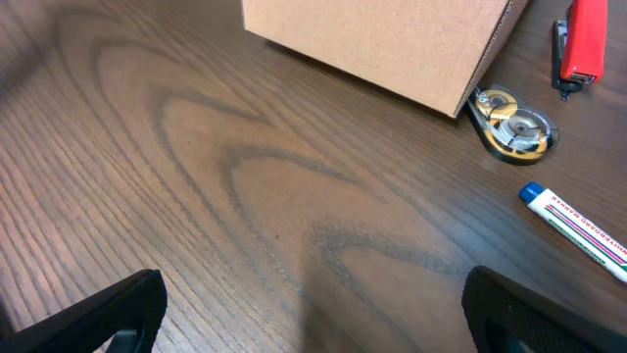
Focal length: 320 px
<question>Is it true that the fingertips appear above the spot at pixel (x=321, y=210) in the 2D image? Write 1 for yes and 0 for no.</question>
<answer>0</answer>
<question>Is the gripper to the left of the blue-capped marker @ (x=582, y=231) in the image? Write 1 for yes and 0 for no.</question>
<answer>1</answer>
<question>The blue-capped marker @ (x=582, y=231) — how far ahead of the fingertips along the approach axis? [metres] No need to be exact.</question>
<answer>0.08 meters</answer>
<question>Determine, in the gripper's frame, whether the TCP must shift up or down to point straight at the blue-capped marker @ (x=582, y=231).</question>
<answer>down</answer>
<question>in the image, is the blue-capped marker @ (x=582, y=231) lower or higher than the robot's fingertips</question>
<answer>higher</answer>
